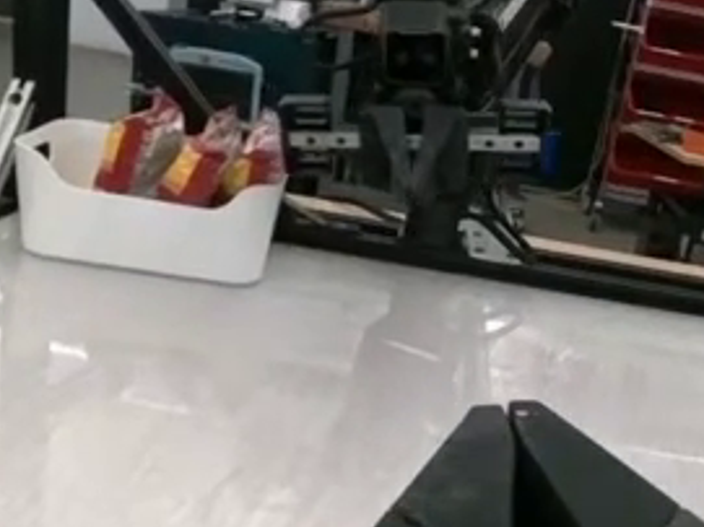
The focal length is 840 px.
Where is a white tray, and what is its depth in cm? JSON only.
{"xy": [94, 227], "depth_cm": 60.1}
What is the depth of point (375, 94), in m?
0.56
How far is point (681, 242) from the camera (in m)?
3.00
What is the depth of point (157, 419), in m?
0.43
